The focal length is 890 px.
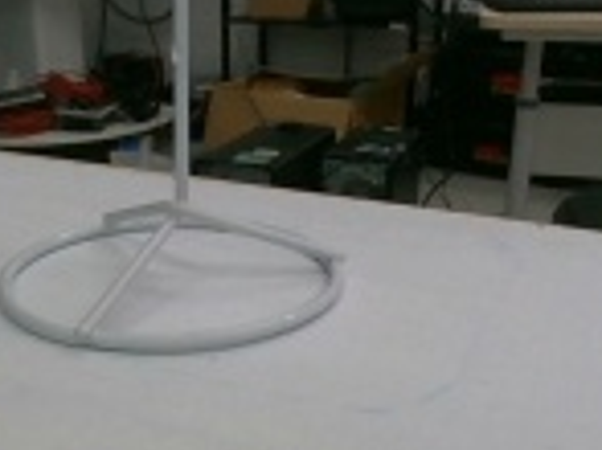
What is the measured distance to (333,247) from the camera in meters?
0.398

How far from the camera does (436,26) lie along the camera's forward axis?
3151 mm

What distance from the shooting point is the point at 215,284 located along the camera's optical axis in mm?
354

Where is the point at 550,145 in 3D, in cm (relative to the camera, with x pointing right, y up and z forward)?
(50.7, 16.0, 189.2)

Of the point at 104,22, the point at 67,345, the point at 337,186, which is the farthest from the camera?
the point at 104,22

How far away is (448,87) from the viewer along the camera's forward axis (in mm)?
2841

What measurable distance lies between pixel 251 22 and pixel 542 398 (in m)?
2.982

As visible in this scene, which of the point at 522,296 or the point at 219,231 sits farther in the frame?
the point at 219,231

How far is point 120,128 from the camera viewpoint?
2.680 meters

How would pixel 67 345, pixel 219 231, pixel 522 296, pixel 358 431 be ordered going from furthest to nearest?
pixel 219 231 → pixel 522 296 → pixel 67 345 → pixel 358 431

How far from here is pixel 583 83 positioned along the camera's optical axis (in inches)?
101.35

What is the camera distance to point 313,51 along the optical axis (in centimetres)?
335.0

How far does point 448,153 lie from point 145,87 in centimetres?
99.8

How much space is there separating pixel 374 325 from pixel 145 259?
97 mm

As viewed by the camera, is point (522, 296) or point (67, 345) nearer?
point (67, 345)

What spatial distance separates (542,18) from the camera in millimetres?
1372

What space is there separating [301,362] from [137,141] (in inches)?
100.82

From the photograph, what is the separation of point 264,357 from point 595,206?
1.009 m

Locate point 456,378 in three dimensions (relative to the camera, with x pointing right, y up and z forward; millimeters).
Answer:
(48, -49, 284)

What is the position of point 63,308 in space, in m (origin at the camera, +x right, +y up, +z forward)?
(-0.089, -0.032, 0.327)

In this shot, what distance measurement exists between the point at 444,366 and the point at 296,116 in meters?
2.315

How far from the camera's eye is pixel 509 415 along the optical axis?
26.3 centimetres

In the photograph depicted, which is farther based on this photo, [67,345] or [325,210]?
[325,210]
